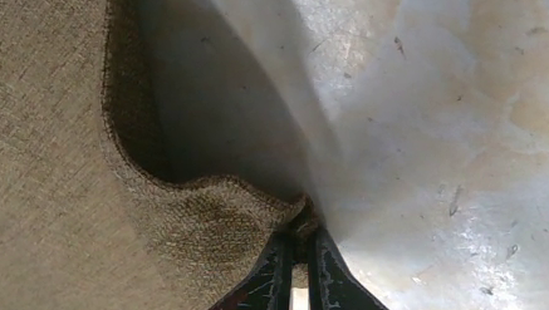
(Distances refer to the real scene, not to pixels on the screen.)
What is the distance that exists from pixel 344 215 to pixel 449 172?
0.107 ft

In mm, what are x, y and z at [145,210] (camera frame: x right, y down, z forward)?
(-37, 16, 158)

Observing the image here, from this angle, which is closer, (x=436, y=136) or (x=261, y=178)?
(x=436, y=136)

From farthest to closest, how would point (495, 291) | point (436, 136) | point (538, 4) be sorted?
point (495, 291) → point (436, 136) → point (538, 4)

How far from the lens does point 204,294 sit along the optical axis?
179mm

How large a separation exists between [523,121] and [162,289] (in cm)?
13.9

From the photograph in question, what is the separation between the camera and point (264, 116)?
0.128 metres

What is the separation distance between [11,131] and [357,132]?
0.108 m

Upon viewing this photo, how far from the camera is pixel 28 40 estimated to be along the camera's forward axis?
0.460 ft

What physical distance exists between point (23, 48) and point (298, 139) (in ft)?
0.244

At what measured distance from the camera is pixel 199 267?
0.545 feet

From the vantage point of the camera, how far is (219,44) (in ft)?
0.395

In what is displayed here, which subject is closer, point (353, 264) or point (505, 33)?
point (505, 33)

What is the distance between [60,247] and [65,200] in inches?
1.27

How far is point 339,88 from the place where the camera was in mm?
114

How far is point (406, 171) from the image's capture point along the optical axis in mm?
121

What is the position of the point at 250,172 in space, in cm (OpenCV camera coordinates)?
(-0.6, 0.5, 14.3)

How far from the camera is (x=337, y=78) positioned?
0.113 metres

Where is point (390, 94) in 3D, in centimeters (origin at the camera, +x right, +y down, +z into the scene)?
(2.4, -1.2, 11.0)

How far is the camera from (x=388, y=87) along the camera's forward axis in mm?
109

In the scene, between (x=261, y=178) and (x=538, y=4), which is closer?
(x=538, y=4)

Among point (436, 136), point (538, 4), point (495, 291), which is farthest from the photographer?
point (495, 291)

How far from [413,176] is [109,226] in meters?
0.107
